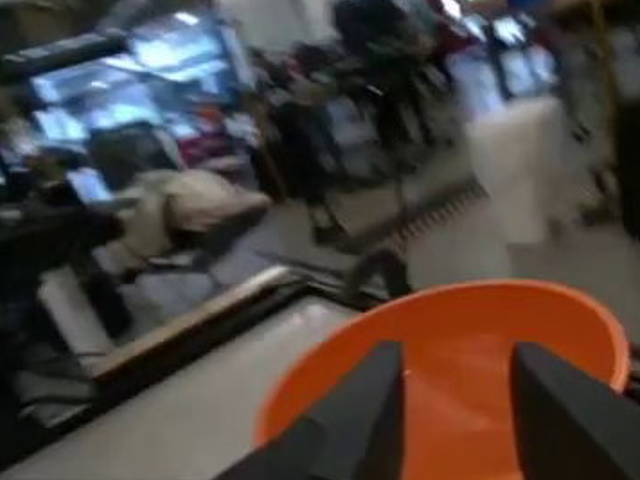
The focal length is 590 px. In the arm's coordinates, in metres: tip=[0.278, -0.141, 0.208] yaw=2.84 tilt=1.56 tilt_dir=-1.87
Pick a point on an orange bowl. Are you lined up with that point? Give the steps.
Orange bowl: at (457, 362)
Spot straight below the gripper: below the picture
Error right in the picture ≈ -0.019 m
Error up in the picture ≈ 0.282 m
Picture right, in the arm's axes = (cos(yaw), sin(yaw)) = (cos(2.84), sin(2.84)) = (-0.955, 0.297)
Picture up, in the arm's axes = (-sin(yaw), cos(yaw)) = (-0.297, -0.955)
Move = error right × picture right + error up × picture up = -0.019 × (-0.955, 0.297) + 0.282 × (-0.297, -0.955) = (-0.066, -0.275) m
Goal = tip + move = (0.278, -0.141) + (-0.066, -0.275) = (0.212, -0.416) m
Length of the move = √((-0.066)² + (-0.275)²) = 0.283 m
Lined up (within 0.02 m)? 0.283 ≥ 0.02, so no
